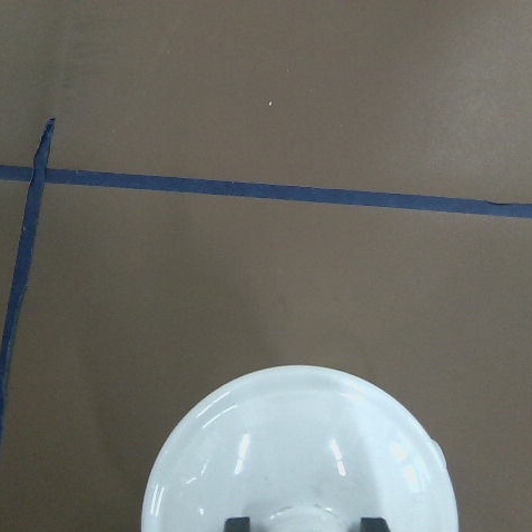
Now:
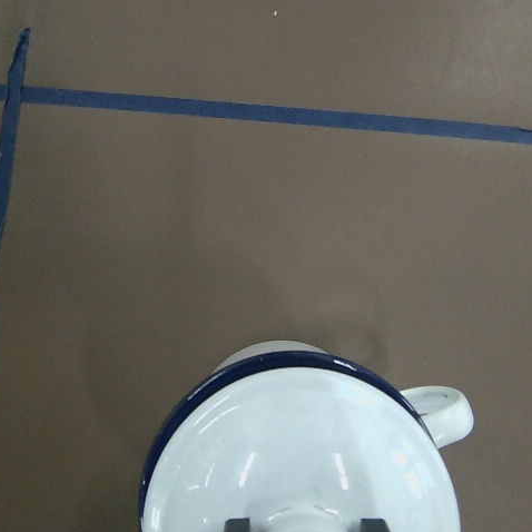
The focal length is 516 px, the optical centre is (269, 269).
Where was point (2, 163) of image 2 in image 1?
[26, 235]
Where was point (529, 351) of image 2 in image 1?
[508, 406]
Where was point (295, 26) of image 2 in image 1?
[287, 115]
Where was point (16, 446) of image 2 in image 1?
[27, 499]
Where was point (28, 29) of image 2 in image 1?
[53, 119]
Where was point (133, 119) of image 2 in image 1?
[143, 197]
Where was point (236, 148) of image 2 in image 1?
[235, 221]
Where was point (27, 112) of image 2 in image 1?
[49, 191]
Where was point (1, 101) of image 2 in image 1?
[27, 182]
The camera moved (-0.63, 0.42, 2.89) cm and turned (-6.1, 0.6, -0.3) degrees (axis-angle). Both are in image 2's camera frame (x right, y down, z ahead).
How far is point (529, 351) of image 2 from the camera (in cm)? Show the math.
In image 1: (508, 406)
Lens distortion: small
Corrected for the turn = (508, 406) rotated by (6.1, -0.6, 0.3) degrees = (496, 349)
Shift in x = 496 - 529 = -33 px
Pixels from centre = 496 - 269 = 227 px
Depth = (focal length × move right - pixels from centre × move ahead) / shift = (516 × (-0.63) - 227 × 2.89) / (-33) = (-325.08 - 656.03) / (-33) = -981.11 / (-33) = 29.7 cm
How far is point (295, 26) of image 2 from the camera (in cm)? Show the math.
In image 1: (287, 115)
Lens distortion: small
Corrected for the turn = (287, 115) rotated by (6.1, -0.6, 0.3) degrees = (283, 53)
Shift in y = 53 - 26 = 27 px
Pixels from centre = 53 - 269 = -216 px
Depth = (focal length × move down - pixels from centre × move ahead) / shift = (516 × 0.42 - (-216) × 2.89) / 27 = (216.72 - (-624.24)) / 27 = 840.96 / 27 = 31.1 cm
